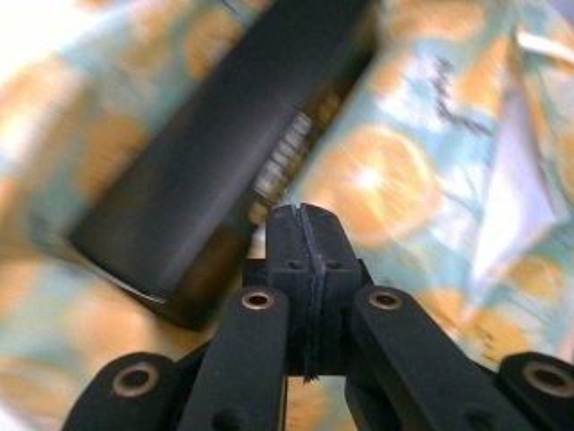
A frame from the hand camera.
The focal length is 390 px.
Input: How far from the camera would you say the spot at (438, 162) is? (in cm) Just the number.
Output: 16.0
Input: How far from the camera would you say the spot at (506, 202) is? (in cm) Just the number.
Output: 19.0
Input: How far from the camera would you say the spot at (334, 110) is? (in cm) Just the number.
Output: 19.1
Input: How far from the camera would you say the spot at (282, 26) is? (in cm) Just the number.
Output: 17.9
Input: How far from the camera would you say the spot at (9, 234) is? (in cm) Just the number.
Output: 12.6
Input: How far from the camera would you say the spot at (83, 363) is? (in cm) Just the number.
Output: 9.7
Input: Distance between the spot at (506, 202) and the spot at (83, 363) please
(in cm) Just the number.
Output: 18.7
